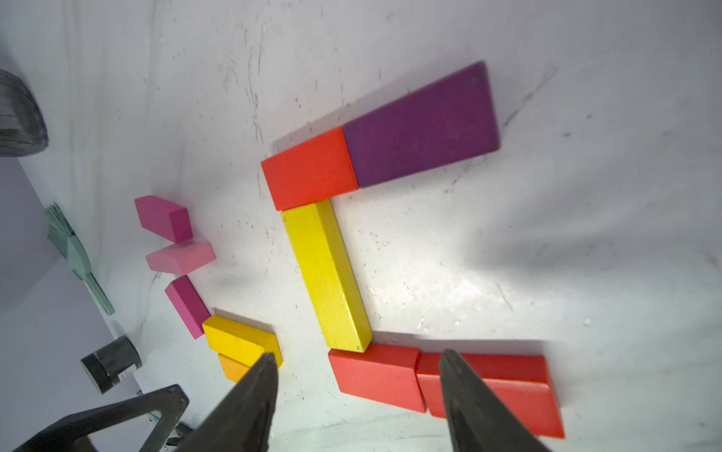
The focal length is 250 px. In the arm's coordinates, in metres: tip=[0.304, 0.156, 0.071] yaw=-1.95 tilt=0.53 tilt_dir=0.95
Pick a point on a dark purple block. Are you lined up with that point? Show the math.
Dark purple block: at (419, 129)
Going straight down, the gripper lands at: (408, 288)
Offset right in the picture ~ 0.004 m
Offset up in the picture ~ 0.078 m
Picture right, in the arm's axes = (cos(yaw), sin(yaw)) = (cos(-1.95), sin(-1.95)) = (-0.370, -0.929)
Picture up, in the arm's axes = (-sin(yaw), cos(yaw)) = (0.929, -0.370)
Move = offset right * picture right + offset up * picture up = 0.004 * (-0.370, -0.929) + 0.078 * (0.929, -0.370) = (0.071, -0.033) m
Goal = tip + move = (0.304, 0.156) + (0.071, -0.033) = (0.375, 0.123) m
Length of the move = sqrt(0.071**2 + (-0.033)**2) = 0.078 m
Lined up (within 0.02 m)? 0.078 >= 0.02, so no
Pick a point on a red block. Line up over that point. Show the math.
Red block: at (309, 167)
Going straight down, the gripper lands at: (408, 288)
Offset right in the picture ~ -0.052 m
Offset up in the picture ~ 0.060 m
Picture right, in the arm's axes = (cos(yaw), sin(yaw)) = (cos(-1.95), sin(-1.95)) = (-0.370, -0.929)
Picture up, in the arm's axes = (-sin(yaw), cos(yaw)) = (0.929, -0.370)
Move = offset right * picture right + offset up * picture up = -0.052 * (-0.370, -0.929) + 0.060 * (0.929, -0.370) = (0.075, 0.026) m
Goal = tip + move = (0.304, 0.156) + (0.075, 0.026) = (0.379, 0.182) m
Length of the move = sqrt(0.075**2 + 0.026**2) = 0.079 m
Lined up already (within 0.02 m)? 0.079 >= 0.02, so no
